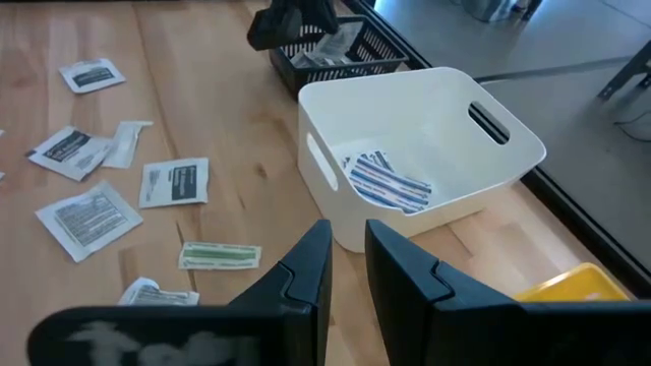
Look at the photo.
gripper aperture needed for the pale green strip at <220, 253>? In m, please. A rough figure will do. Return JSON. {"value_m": 0.02}
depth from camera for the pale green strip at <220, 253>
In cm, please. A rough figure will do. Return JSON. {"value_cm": 26}
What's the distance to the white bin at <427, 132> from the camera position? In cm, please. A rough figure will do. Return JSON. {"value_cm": 39}
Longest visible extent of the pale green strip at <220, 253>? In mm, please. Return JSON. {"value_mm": 61}
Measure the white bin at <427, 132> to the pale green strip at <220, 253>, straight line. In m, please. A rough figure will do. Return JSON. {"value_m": 0.27}
